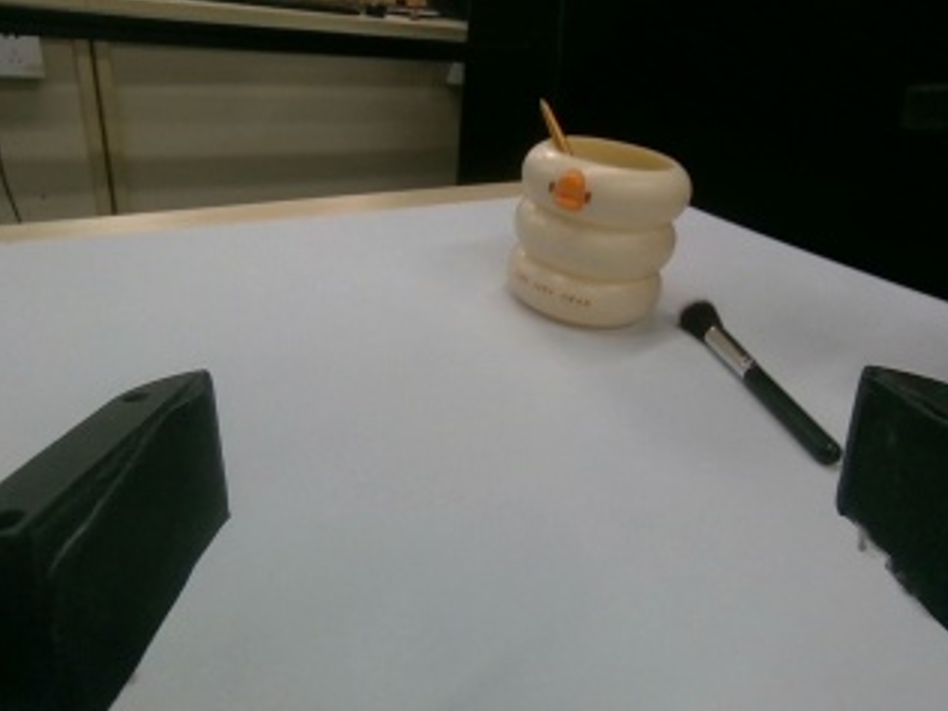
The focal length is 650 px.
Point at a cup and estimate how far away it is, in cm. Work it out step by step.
Pixel: (604, 202)
Edge pixels: (515, 217), (674, 248)
Apparent size = sqrt((674 - 515)^2 + (248 - 217)^2) = 162 px
Actual size: about 9.8 cm
Distance = focal length * actual size / apparent size = 650 * 9.8 / 162 = 39.3 cm
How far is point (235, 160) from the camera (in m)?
1.592
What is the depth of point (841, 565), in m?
0.253
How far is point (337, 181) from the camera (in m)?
1.798
